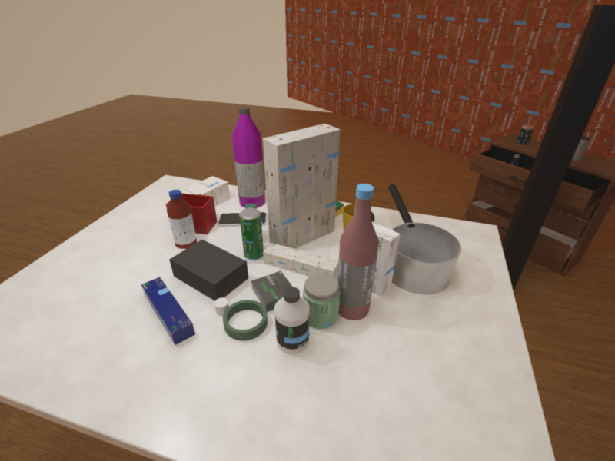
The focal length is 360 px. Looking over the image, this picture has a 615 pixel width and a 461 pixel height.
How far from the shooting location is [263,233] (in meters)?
1.046

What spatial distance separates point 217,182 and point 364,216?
0.676 m

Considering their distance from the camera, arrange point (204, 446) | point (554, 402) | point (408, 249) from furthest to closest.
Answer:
point (554, 402) → point (408, 249) → point (204, 446)

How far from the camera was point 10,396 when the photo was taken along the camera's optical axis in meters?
0.621

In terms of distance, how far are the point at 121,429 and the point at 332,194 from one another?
68.8cm

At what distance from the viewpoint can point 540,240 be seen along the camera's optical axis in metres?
2.191

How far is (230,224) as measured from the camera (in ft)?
3.508

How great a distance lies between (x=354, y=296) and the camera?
2.400ft

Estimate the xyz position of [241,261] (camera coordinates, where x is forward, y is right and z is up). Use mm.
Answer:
(847, -158, -74)

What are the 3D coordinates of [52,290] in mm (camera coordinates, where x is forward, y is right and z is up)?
(840, -601, -142)

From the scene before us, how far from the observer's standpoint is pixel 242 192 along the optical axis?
3.736 ft

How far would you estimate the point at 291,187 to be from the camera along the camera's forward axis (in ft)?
2.858

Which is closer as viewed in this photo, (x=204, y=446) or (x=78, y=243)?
(x=204, y=446)

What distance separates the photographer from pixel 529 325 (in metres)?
1.913

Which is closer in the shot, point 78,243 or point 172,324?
point 172,324

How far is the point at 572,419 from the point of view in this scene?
1.489 meters

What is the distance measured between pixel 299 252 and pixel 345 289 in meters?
0.211

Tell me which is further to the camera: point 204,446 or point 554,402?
point 554,402

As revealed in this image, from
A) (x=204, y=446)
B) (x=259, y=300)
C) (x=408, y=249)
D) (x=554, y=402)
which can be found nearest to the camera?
(x=204, y=446)

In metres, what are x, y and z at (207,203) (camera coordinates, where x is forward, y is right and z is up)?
(1.017, -0.285, 0.076)

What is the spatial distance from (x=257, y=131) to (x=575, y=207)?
1759 millimetres

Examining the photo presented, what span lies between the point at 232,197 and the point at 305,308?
677mm

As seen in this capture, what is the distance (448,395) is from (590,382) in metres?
1.509
